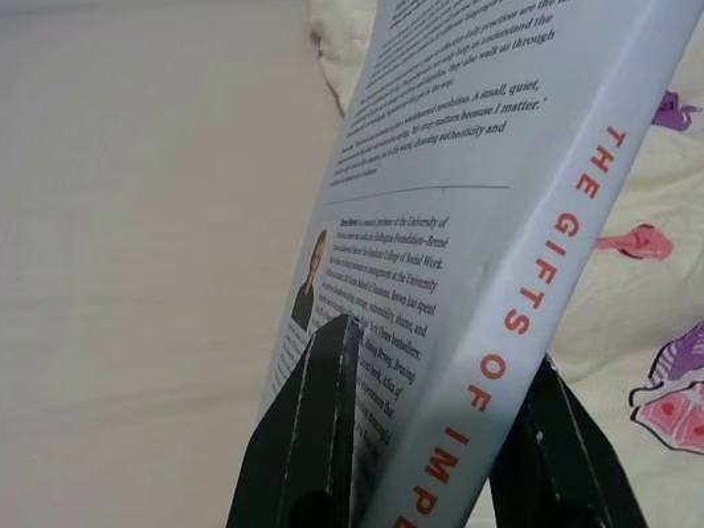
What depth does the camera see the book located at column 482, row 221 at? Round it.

3 inches

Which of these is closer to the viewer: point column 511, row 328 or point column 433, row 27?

Point column 511, row 328

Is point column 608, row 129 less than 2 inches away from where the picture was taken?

No

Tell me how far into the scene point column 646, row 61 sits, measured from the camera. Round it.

3 inches

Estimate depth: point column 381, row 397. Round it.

4 inches

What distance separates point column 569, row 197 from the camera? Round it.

3 inches

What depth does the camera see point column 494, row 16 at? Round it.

5 inches

